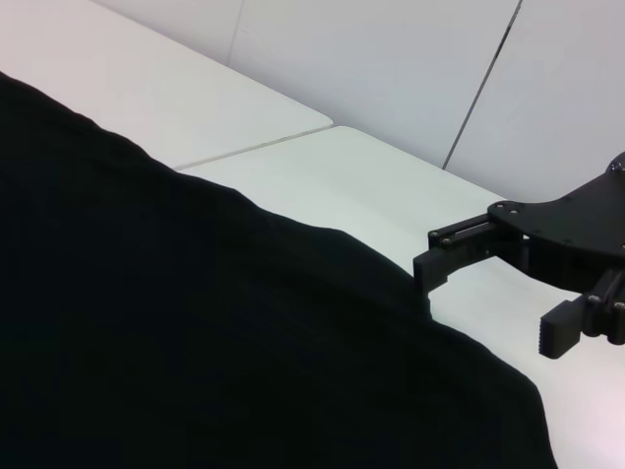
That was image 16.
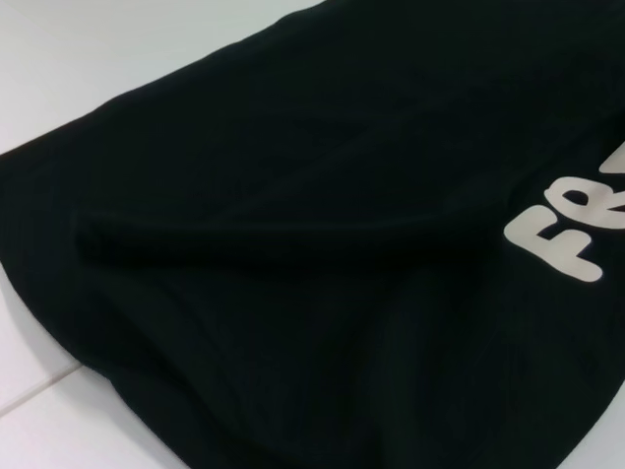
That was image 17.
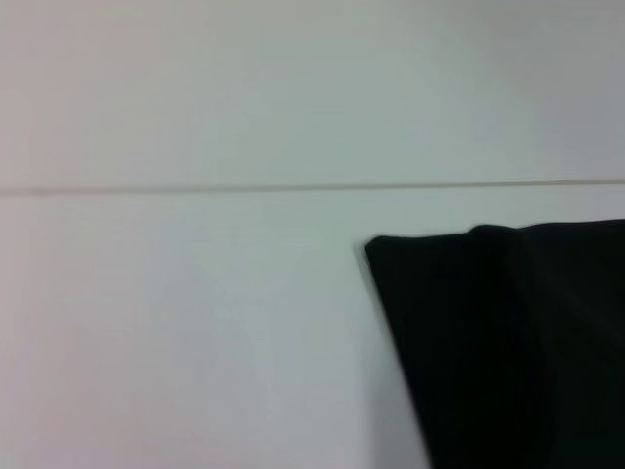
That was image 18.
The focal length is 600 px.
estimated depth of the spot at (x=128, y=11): 18 in.
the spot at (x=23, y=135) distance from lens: 14 in.
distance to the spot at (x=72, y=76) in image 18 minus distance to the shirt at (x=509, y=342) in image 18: 4 in.
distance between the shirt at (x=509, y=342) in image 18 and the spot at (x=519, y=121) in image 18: 8 in.
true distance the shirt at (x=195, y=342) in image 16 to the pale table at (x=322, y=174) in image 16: 14 in.
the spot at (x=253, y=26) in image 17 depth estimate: 19 in.
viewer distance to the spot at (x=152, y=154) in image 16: 22 in.
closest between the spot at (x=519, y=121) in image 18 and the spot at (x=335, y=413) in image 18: The spot at (x=335, y=413) in image 18.
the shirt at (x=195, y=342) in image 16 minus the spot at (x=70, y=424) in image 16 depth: 3 in.
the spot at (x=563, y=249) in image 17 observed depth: 11 in.
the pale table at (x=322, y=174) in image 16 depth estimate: 26 in.
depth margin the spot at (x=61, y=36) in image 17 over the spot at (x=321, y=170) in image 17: 8 in.
